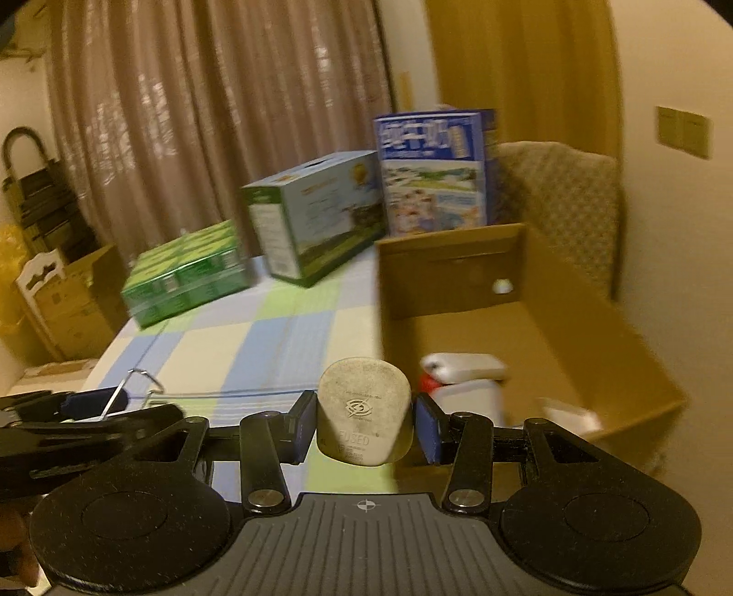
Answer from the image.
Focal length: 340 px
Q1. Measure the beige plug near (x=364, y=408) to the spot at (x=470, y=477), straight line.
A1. 7.1cm

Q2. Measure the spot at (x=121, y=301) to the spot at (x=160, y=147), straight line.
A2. 79.9cm

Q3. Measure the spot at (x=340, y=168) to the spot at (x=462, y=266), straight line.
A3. 32.7cm

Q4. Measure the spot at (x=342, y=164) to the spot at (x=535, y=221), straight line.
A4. 44.5cm

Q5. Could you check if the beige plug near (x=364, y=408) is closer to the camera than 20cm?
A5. yes

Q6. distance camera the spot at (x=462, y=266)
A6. 46.0cm

